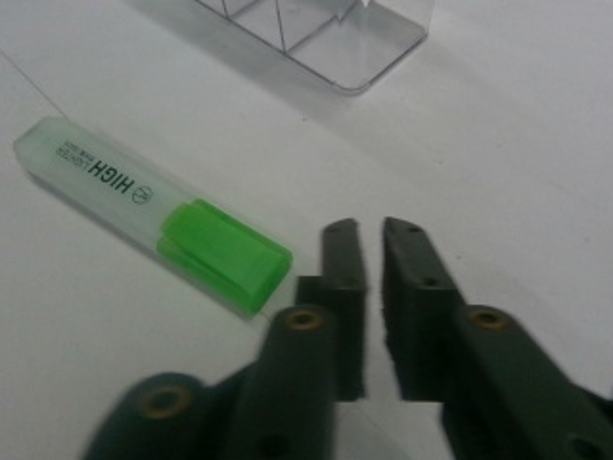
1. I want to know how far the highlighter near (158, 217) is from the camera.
I'd estimate 14.2 cm.
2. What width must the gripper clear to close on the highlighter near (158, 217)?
I'd put it at 2.6 cm.
